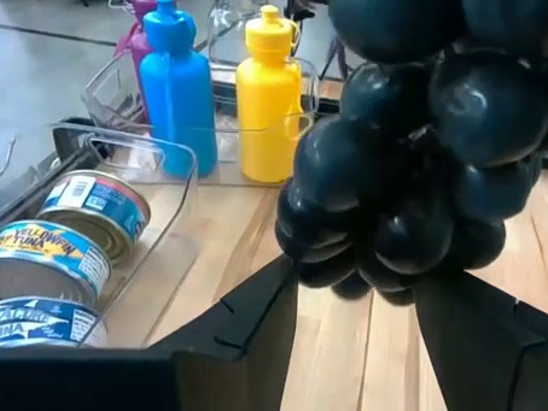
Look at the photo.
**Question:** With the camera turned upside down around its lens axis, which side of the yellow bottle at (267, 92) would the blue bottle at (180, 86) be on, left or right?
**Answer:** Right

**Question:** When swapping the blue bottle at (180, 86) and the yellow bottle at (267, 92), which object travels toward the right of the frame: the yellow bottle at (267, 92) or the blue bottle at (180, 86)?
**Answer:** The blue bottle

